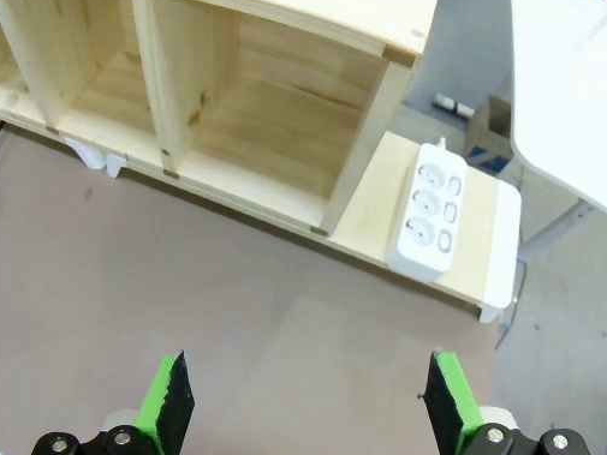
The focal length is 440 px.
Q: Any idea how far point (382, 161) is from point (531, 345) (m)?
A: 1.352
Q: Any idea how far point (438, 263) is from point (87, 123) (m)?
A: 0.471
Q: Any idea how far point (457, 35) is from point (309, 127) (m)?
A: 2.191
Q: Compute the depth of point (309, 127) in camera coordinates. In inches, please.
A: 21.9
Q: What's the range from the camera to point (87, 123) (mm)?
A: 512
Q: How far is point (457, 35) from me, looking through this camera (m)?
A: 2.286
